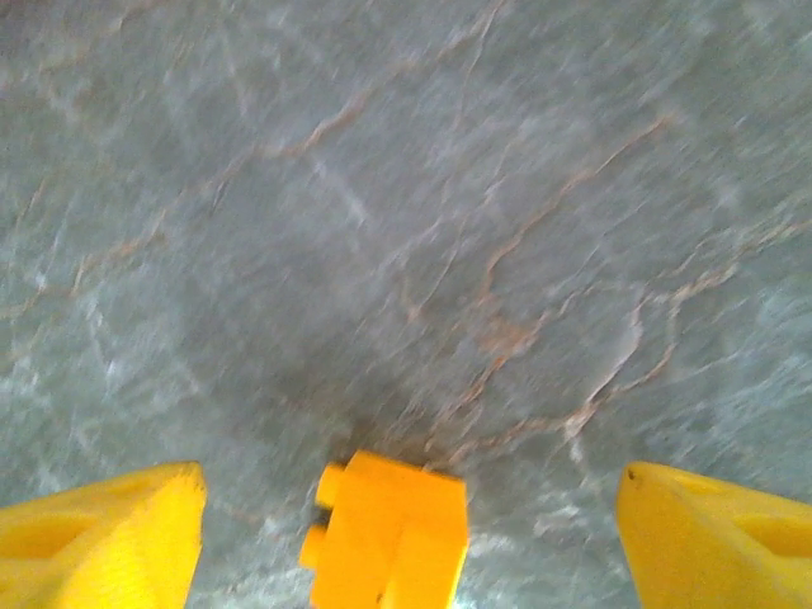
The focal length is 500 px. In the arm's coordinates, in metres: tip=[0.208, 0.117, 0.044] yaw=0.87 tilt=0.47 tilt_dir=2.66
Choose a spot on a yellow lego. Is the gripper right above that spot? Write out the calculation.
Yellow lego: at (391, 539)
Where the gripper would land: (427, 440)
Offset right in the image ~ -0.005 m
Offset up in the image ~ -0.012 m
Image right, in the arm's axes = (cos(yaw), sin(yaw)) = (cos(0.87), sin(0.87)) = (0.645, 0.764)
Image up, in the arm's axes = (-sin(yaw), cos(yaw)) = (-0.764, 0.645)
Move = offset right * image right + offset up * image up = -0.005 * (0.645, 0.764) + (-0.012) * (-0.764, 0.645) = (0.006, -0.012) m
Goal = tip + move = (0.208, 0.117) + (0.006, -0.012) = (0.214, 0.105) m
Distance to move = sqrt(0.006**2 + (-0.012)**2) = 0.013 m
Lined up (within 0.02 m)? 0.013 < 0.02, so yes
